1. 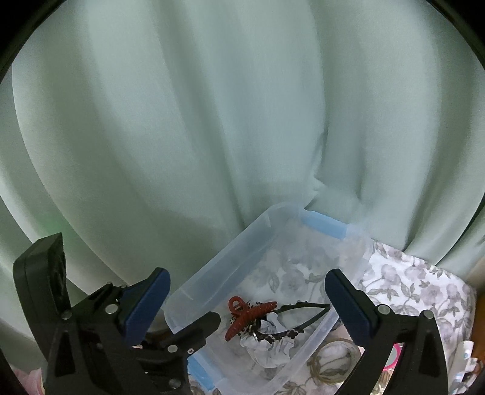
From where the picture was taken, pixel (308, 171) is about 43 centimetres away.
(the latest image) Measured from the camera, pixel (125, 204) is 26 centimetres away.
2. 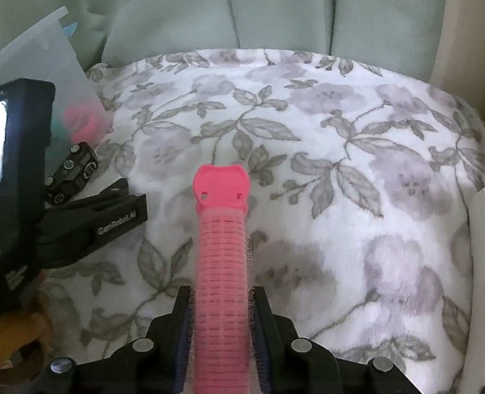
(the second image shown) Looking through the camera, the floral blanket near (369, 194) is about 18 centimetres away.
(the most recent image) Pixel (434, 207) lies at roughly 17 centimetres from the camera.
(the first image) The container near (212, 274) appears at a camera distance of 30 centimetres.
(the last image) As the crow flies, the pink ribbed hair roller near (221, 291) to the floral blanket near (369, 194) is 13 centimetres.
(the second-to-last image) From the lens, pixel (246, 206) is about 52 centimetres away.
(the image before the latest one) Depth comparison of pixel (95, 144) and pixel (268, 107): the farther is pixel (268, 107).
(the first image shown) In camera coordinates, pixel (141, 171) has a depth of 27 centimetres.
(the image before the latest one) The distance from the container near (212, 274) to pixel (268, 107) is 32 centimetres.
